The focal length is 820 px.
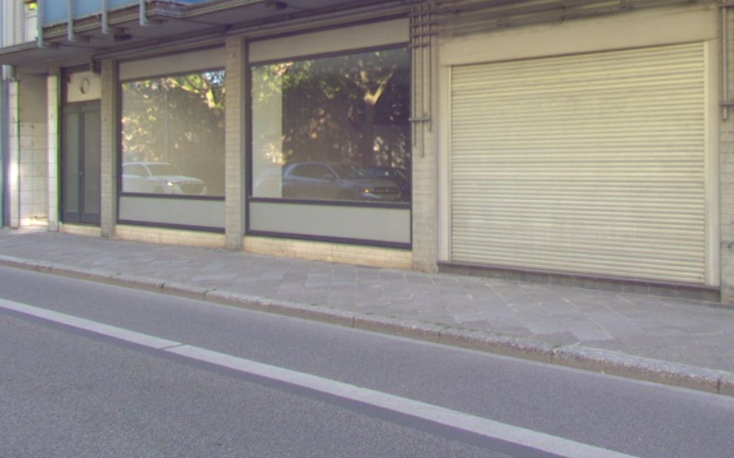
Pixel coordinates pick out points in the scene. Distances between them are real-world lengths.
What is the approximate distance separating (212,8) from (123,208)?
17.5ft

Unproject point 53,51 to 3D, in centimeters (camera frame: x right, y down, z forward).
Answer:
(-597, -331, 1560)

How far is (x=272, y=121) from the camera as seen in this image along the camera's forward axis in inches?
530

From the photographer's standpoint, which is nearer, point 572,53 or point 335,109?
point 572,53

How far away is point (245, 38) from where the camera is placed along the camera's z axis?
12952mm

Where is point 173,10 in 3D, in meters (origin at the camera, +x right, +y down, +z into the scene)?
(-2.94, -3.25, 12.37)

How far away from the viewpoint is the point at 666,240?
8440mm

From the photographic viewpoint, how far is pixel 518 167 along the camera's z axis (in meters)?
9.62

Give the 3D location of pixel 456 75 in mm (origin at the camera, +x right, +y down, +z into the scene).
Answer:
(1133, -1879, 10166)

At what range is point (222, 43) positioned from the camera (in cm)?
1338

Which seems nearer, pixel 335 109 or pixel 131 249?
pixel 131 249

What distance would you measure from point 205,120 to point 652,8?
11.1 meters

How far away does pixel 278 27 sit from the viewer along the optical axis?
1227 cm

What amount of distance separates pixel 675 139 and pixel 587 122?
102cm

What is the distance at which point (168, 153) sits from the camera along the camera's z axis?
54.9ft

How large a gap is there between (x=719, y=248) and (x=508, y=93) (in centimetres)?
299

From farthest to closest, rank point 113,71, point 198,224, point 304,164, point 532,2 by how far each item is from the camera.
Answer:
point 304,164 > point 113,71 > point 198,224 > point 532,2

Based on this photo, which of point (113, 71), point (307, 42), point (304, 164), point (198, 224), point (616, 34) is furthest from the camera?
point (304, 164)

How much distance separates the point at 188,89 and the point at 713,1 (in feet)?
37.6

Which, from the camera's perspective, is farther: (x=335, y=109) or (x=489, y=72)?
(x=335, y=109)

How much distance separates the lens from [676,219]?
27.4 feet

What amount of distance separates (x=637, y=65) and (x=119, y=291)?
22.5ft

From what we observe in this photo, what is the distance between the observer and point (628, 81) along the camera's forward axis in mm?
8582
